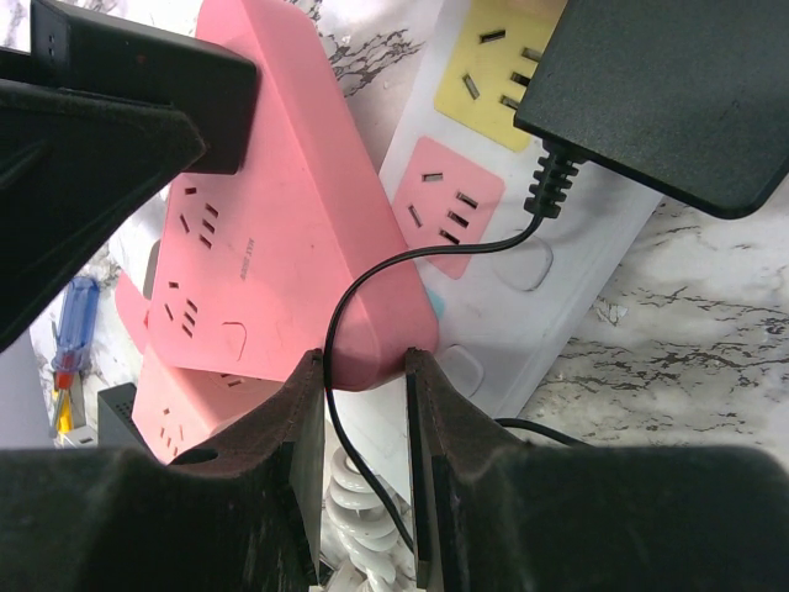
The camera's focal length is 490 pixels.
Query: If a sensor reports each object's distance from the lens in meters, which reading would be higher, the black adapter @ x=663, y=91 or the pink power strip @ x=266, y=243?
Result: the pink power strip
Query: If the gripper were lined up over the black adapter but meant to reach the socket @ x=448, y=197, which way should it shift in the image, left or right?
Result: left
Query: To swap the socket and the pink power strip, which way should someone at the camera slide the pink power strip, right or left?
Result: right
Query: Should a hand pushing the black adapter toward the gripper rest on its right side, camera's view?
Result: yes
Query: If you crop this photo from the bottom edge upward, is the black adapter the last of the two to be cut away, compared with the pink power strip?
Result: yes
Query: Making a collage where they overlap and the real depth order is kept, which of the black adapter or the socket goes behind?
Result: the socket
